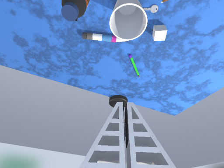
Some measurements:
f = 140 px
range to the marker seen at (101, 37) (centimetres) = 40.7
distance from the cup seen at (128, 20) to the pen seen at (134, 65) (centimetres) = 17.2
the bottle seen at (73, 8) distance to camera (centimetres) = 25.6
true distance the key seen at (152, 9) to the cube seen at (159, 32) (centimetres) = 6.2
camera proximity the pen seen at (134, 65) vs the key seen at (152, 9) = key
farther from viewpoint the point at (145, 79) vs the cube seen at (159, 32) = point at (145, 79)
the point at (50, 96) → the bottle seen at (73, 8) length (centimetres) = 184.8
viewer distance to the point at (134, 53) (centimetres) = 46.4
